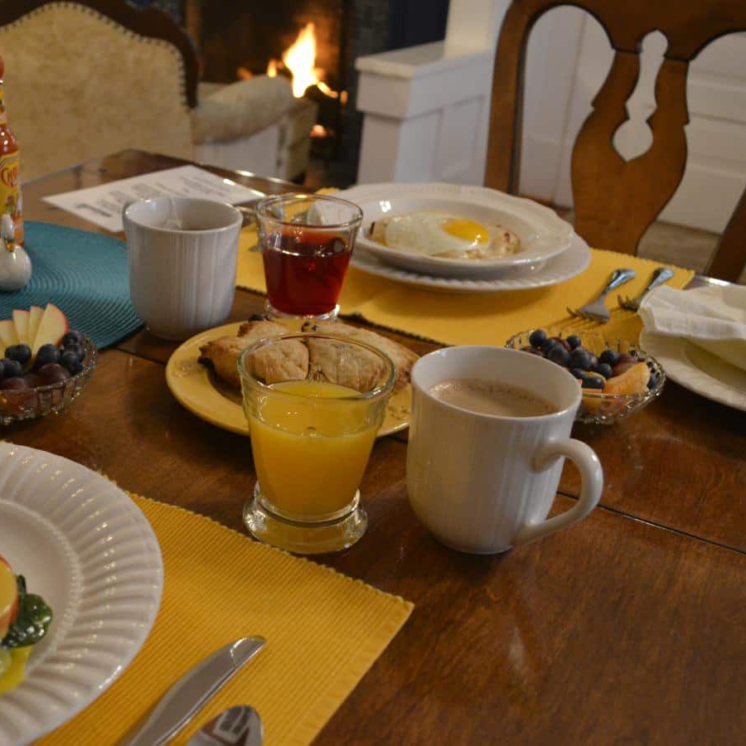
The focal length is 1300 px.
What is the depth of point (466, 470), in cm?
78.2
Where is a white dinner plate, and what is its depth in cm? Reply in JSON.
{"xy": [466, 205], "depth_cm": 127.4}
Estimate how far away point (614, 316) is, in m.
1.114
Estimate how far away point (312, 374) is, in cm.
86.2
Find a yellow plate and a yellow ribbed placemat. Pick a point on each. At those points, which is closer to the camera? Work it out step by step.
Yellow plate: pixel (227, 396), depth ≈ 92.9 cm
Yellow ribbed placemat: pixel (475, 308), depth ≈ 112.2 cm
Comparison: 92.9 < 112.2
Closer to the camera: yellow plate
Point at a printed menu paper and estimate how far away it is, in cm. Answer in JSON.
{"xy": [149, 187], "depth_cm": 139.8}
